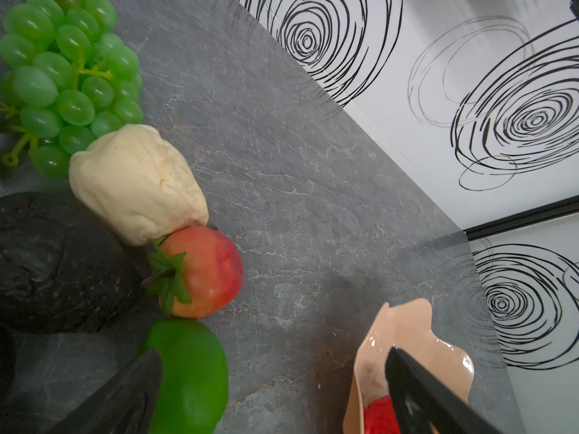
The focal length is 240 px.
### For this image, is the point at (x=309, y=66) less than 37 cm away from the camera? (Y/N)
N

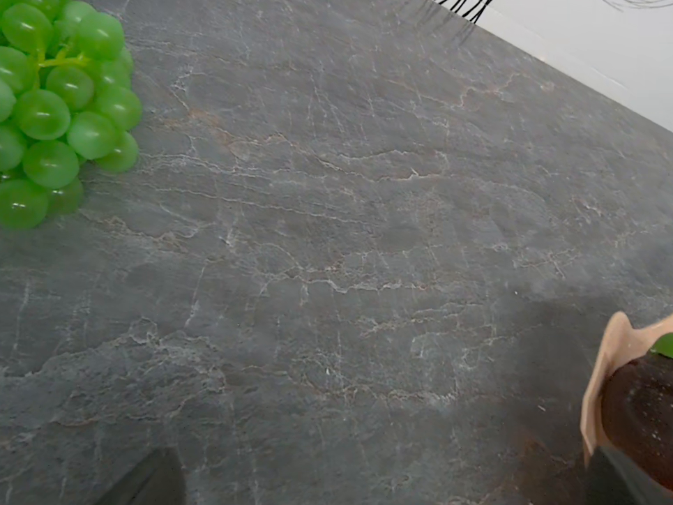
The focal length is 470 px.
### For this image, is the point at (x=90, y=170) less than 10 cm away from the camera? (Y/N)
N

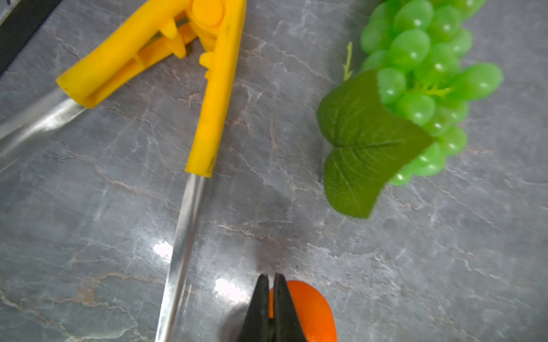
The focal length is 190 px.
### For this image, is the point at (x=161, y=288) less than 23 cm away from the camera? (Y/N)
Y

